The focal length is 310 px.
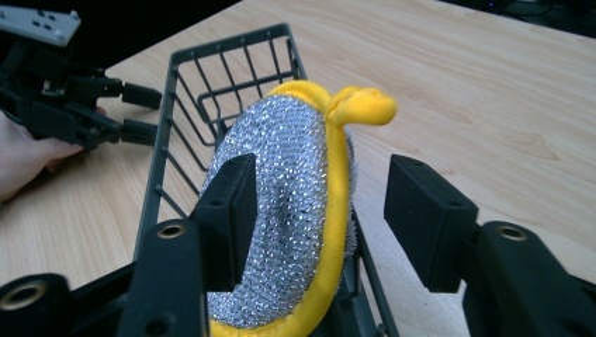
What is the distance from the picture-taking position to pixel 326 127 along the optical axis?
0.103 metres

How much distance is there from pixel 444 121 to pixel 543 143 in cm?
7.5

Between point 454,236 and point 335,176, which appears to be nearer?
point 454,236

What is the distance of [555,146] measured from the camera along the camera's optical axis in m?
0.238

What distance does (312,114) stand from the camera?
113 mm

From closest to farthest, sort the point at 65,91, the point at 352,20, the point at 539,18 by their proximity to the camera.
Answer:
the point at 65,91 → the point at 352,20 → the point at 539,18

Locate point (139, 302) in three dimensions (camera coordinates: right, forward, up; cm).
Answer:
(-2.5, 4.9, -2.2)

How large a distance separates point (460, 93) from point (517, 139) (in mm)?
71

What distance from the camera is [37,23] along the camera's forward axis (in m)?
0.243

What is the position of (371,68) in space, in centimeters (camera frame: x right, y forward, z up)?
(8.4, 34.4, 11.3)

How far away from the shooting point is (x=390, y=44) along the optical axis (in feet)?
1.208

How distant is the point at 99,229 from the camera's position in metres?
0.266

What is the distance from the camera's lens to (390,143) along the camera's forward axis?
269 mm

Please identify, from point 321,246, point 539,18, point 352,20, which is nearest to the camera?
point 321,246

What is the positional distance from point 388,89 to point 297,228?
10.11 inches

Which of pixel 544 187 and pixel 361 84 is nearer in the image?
pixel 544 187

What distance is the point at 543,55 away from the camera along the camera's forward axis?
0.308 metres

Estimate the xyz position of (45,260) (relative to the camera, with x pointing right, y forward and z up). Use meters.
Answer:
(-0.212, 0.255, -0.078)

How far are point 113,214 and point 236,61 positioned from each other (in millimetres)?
240

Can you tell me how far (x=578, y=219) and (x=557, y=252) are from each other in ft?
0.102

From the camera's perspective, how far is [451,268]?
76 millimetres

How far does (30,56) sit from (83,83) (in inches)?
2.09

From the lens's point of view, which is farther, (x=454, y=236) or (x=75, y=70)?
(x=75, y=70)
